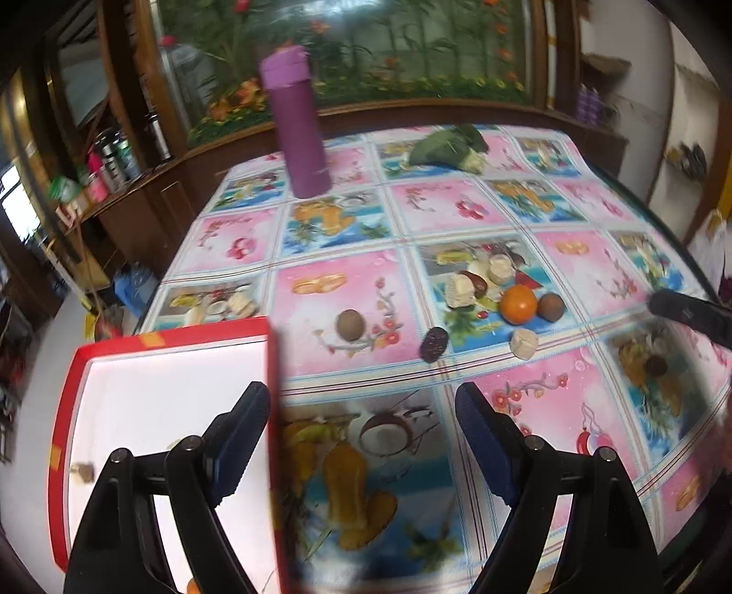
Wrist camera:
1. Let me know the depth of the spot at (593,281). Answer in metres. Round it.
0.22 m
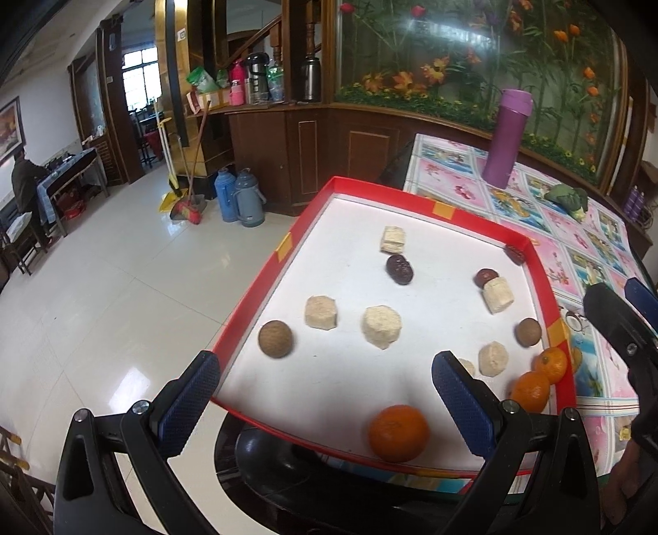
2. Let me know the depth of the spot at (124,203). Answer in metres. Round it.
2.03 m
